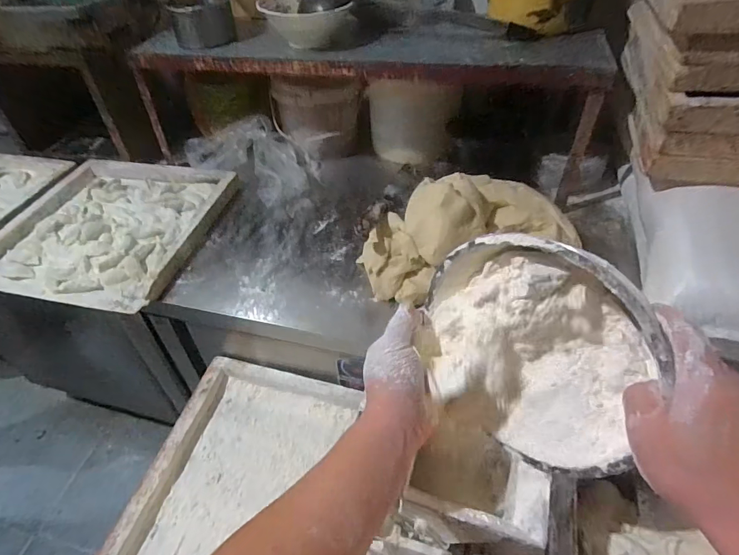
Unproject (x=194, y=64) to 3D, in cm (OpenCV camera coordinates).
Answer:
(-38.0, -46.1, 94.9)

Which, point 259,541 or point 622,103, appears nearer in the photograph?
point 259,541

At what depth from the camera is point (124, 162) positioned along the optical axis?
119.9cm

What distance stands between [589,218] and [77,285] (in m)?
1.09

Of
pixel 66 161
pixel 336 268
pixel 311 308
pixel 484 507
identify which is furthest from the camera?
pixel 66 161

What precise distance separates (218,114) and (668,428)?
4.046 ft

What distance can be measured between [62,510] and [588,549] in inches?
65.18

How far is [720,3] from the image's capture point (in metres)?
0.60

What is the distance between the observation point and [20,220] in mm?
1077

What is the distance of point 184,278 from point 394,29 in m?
0.69

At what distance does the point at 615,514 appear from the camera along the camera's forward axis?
524mm

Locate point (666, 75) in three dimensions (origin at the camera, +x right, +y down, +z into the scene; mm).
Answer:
(431, -293, 686)

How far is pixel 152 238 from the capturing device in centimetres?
97.8

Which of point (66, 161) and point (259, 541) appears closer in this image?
point (259, 541)

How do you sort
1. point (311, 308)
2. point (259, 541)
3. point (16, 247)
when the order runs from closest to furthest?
point (259, 541), point (311, 308), point (16, 247)

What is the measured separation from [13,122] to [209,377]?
0.99 m

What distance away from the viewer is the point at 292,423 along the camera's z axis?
885 millimetres

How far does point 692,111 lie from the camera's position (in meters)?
0.66

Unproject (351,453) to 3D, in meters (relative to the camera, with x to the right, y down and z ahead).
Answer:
(-0.015, 0.133, 0.336)

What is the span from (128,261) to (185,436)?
38.7cm

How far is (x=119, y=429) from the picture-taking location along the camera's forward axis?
1554 millimetres

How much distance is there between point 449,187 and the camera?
0.77 m

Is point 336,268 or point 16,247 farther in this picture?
point 16,247
